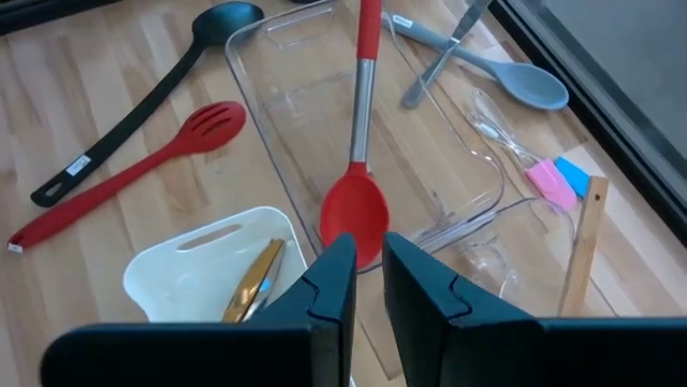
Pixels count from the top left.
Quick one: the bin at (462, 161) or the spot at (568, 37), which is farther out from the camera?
the spot at (568, 37)
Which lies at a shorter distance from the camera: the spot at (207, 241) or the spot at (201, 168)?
the spot at (207, 241)
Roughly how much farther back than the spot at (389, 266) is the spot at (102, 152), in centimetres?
approximately 28.6 cm
